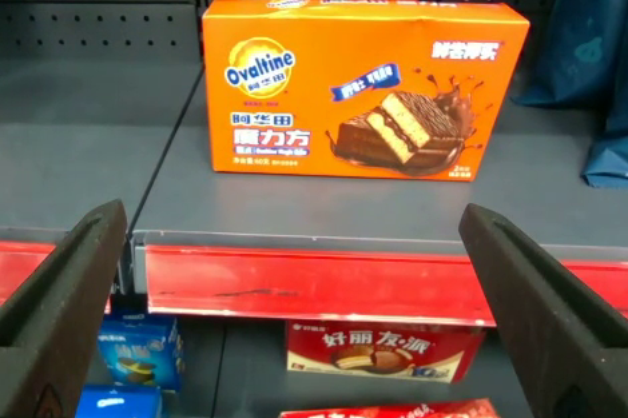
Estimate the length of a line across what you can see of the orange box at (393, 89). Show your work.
True span ≈ 18.1 cm
Edges: (207, 84), (504, 93)
Apparent span = √((504 − 207)² + (93 − 84)²) = 297 px
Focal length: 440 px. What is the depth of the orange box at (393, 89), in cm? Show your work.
Distance from the camera = focal length × true span / apparent span = 440 × 18.1 / 297 = 26.8 cm
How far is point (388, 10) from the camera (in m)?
0.255
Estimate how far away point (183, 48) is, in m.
0.493
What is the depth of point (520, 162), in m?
0.319
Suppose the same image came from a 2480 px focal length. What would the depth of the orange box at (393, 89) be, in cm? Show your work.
Distance from the camera = focal length × true span / apparent span = 2480 × 18.1 / 297 = 151.1 cm
